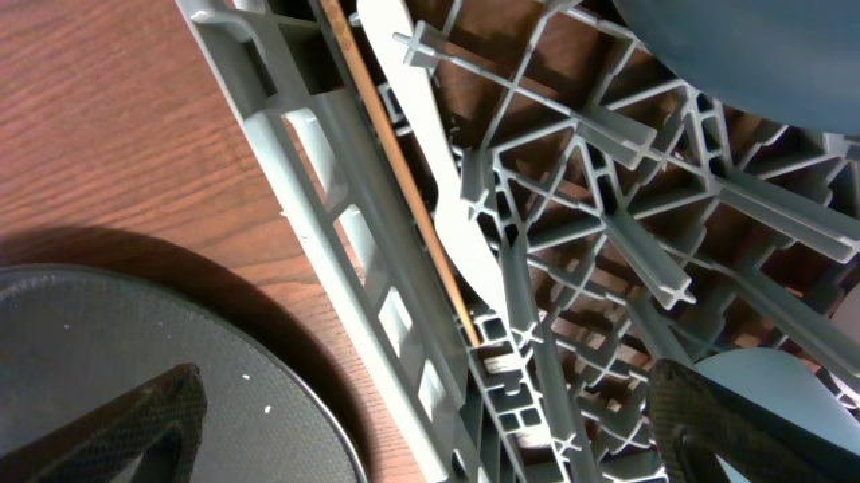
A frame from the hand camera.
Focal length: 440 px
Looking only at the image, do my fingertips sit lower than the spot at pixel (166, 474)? No
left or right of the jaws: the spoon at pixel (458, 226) Right
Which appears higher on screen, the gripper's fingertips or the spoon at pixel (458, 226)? The spoon at pixel (458, 226)
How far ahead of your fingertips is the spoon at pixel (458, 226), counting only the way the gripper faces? Approximately 4.9 inches
